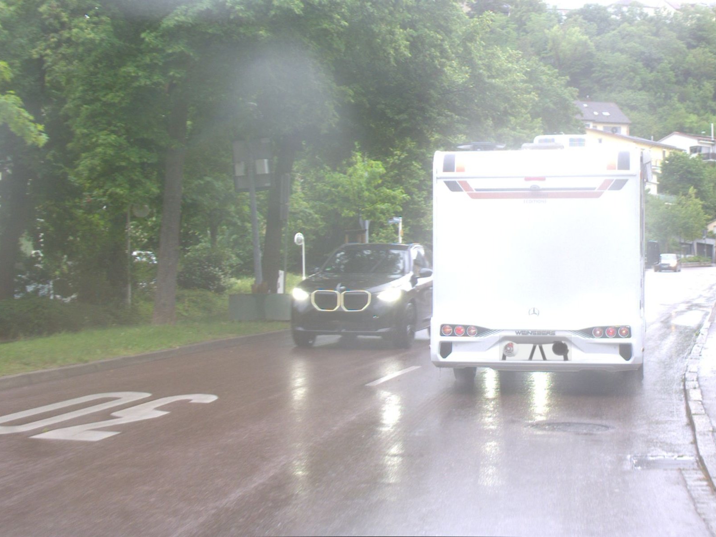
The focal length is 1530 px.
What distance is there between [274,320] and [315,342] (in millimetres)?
3981

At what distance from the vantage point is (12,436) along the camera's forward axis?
12.4 m

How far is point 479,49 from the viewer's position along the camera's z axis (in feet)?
108

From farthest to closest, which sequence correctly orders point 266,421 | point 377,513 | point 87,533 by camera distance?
point 266,421
point 377,513
point 87,533

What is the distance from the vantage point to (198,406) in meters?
15.0

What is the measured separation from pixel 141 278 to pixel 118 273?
2.42m

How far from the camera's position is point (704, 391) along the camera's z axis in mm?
15663

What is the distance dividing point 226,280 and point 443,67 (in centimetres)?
1572

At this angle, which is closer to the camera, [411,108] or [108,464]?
[108,464]

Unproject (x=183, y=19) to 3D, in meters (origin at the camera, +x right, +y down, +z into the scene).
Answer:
(-2.66, -3.78, 23.41)

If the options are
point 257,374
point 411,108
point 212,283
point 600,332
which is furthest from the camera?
point 212,283

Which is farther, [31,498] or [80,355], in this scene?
[80,355]

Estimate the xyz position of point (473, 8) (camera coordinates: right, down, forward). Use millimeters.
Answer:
(2361, -5300, 31374)

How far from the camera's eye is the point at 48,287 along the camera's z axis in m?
35.5

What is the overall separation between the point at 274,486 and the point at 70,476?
56.1 inches

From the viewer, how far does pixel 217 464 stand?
11158 millimetres

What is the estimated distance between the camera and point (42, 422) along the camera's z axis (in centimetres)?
1370

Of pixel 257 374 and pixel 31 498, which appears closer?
pixel 31 498

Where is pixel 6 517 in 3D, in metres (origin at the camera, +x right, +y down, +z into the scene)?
(-2.01, 1.42, 8.82)

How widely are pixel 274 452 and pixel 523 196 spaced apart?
519 cm

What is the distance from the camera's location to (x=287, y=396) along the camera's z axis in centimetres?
1607

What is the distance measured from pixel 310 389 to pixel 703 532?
8.80 meters

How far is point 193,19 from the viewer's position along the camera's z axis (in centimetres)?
2318
